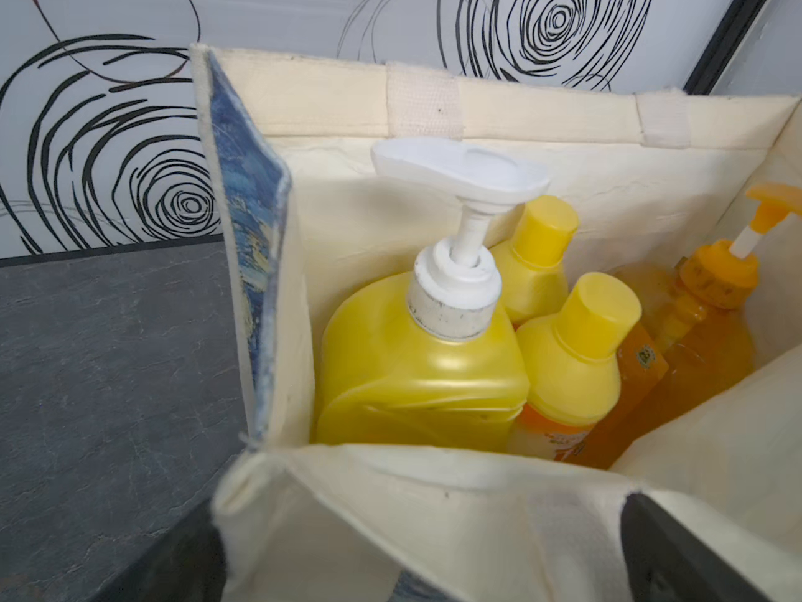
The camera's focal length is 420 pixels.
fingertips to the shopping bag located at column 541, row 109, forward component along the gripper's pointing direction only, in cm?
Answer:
Looks like 18.1 centimeters.
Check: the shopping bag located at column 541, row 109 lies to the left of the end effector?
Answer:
no
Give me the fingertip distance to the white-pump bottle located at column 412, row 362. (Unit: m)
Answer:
Looks like 0.069 meters.
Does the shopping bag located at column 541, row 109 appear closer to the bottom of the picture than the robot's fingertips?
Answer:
No.
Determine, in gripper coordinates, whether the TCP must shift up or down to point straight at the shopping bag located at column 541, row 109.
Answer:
For pointing at the shopping bag located at column 541, row 109, the required vertical shift in the gripper's frame is up.
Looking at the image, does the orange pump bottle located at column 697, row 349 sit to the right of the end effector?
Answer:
yes
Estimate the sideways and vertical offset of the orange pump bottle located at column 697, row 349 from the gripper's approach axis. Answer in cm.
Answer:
It's 16.5 centimeters to the right and 6.4 centimeters down in the gripper's frame.
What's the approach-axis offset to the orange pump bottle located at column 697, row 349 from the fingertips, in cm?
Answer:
14.3 centimeters.
